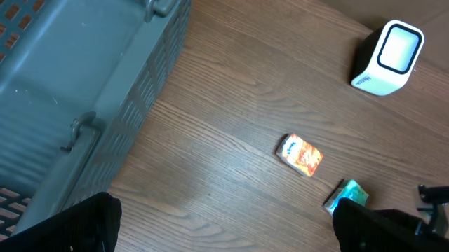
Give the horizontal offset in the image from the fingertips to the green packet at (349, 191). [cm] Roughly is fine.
24 centimetres to the right
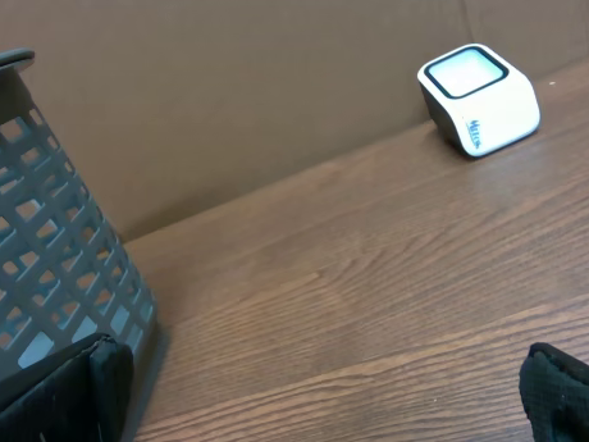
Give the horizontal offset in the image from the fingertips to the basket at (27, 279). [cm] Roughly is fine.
19 centimetres to the left
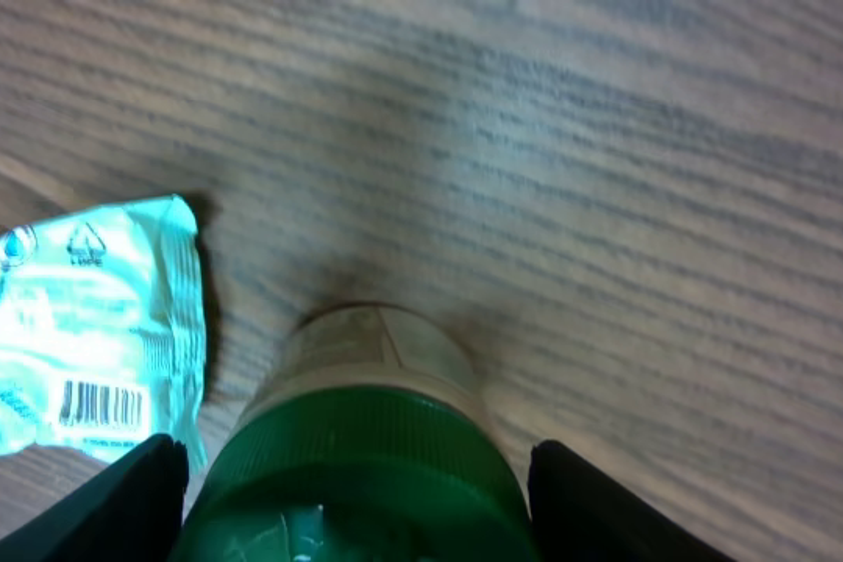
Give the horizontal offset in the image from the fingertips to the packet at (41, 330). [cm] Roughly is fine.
9 centimetres to the left
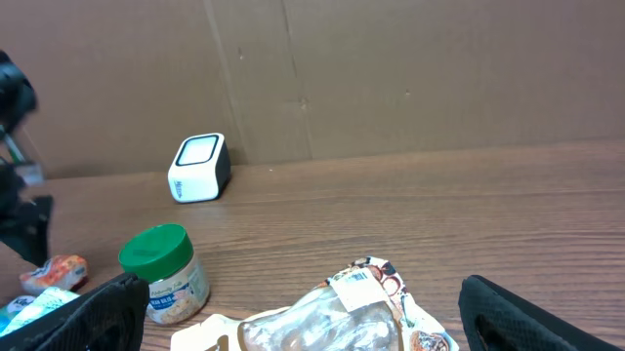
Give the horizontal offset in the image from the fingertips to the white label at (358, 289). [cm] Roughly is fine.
4 centimetres to the right
